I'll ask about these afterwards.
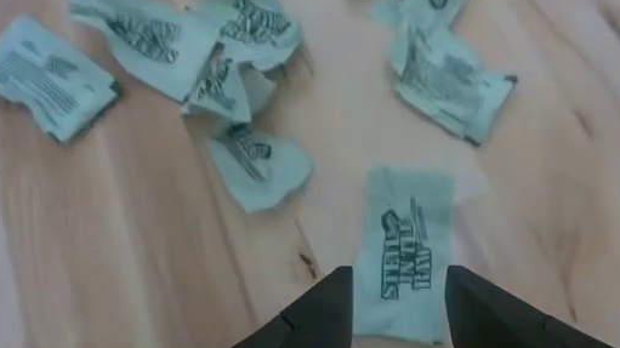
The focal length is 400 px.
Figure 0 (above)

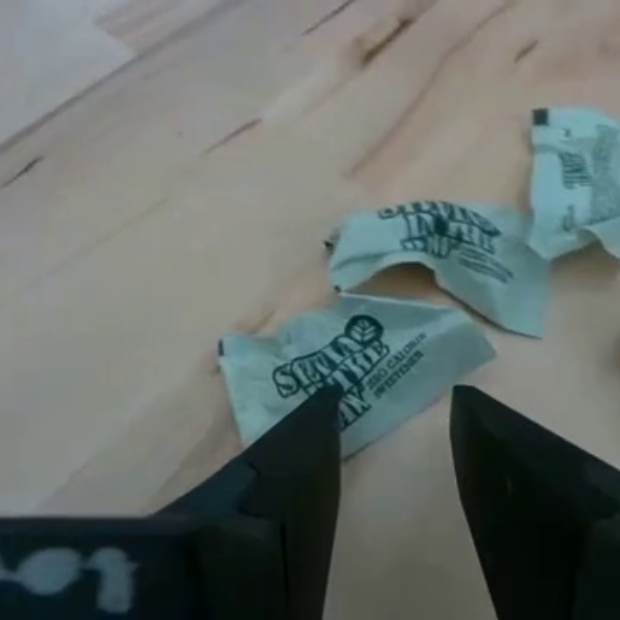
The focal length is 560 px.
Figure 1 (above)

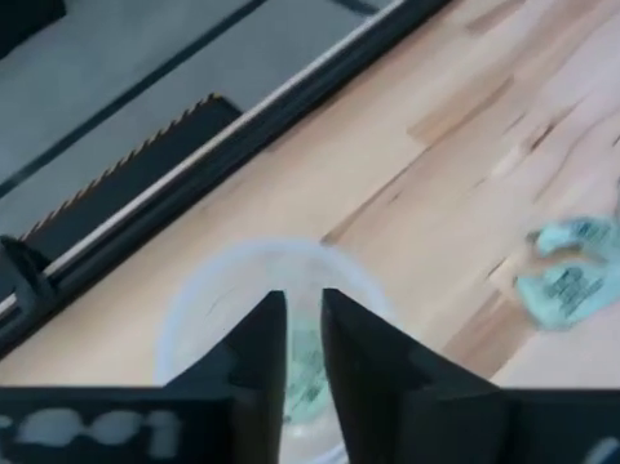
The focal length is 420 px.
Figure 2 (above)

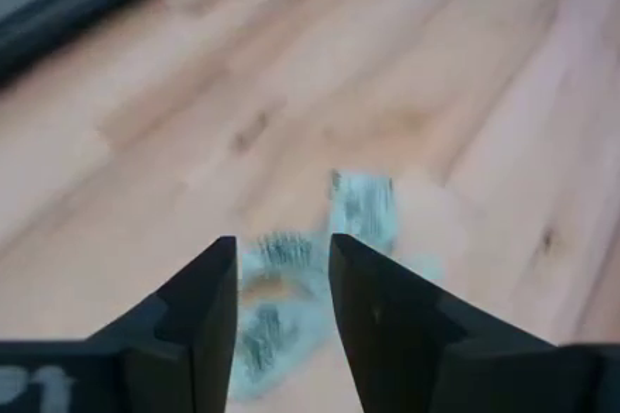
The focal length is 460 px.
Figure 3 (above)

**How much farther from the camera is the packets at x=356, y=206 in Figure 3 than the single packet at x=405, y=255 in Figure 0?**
84 millimetres.

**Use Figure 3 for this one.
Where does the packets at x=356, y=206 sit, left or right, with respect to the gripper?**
Right.

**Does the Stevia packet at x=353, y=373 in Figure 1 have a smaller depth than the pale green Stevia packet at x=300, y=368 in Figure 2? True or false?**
True.

